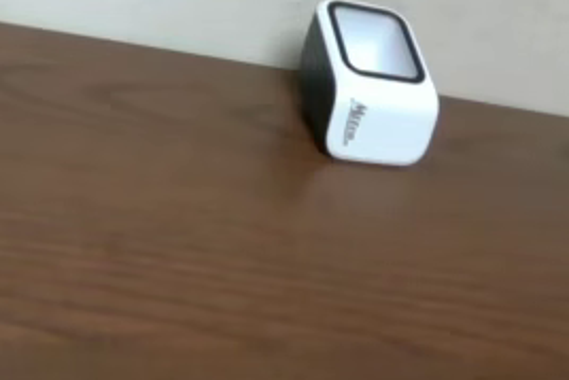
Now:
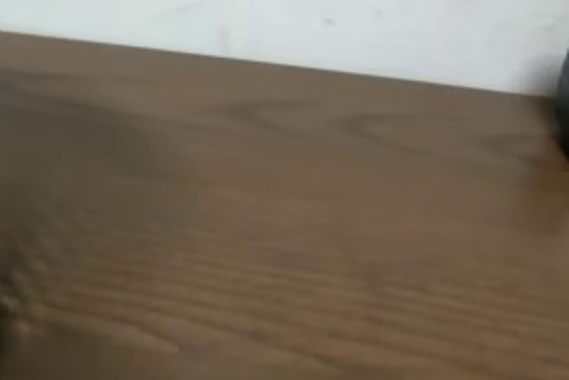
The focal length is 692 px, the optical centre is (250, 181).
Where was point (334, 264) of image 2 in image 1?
[74, 234]
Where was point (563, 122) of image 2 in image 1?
[304, 93]
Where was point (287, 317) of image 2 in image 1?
[20, 290]
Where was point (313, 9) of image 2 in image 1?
out of view
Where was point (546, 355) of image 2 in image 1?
[276, 312]
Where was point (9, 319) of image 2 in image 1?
out of view
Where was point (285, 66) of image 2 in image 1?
[35, 29]
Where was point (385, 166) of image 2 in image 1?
[134, 134]
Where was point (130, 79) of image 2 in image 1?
out of view
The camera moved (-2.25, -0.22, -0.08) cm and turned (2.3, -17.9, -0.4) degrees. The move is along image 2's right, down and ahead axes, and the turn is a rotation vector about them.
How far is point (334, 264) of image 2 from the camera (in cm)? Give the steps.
In image 1: (74, 234)
Lens distortion: small
Without the rotation = (74, 234) rotated by (-2.3, 17.9, 0.4) degrees = (293, 260)
Parallax in x = 293 - 334 = -41 px
Pixels from centre = 293 - 250 = 43 px
Depth = (focal length · move right - pixels from centre · move ahead) / parallax = (692 · (-2.25) - 43 · (-0.08)) / (-41) = (-1557 - (-3.44)) / (-41) = -1553.56 / (-41) = 37.9 cm
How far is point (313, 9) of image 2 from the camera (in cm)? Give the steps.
In image 1: out of view, so can't triangulate
Depth by eye ≈ 57.3 cm
